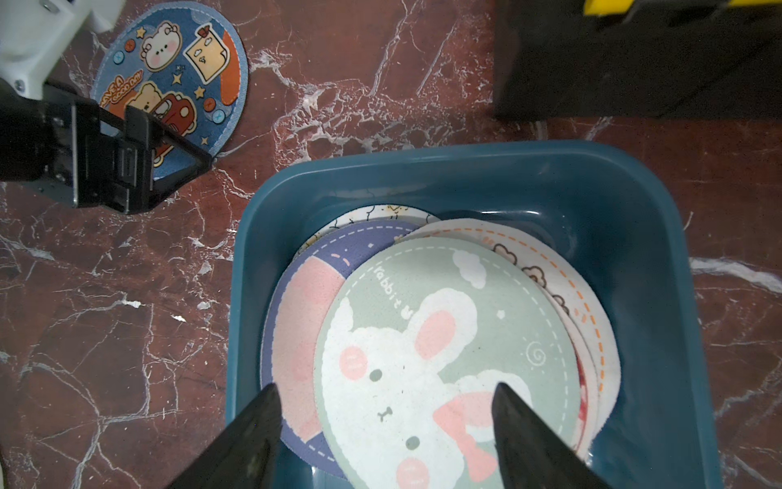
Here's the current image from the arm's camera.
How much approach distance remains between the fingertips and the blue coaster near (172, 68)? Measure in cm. I'd say 26.2cm.
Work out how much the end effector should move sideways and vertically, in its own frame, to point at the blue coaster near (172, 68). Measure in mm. Go 220mm to the left and 109mm up.
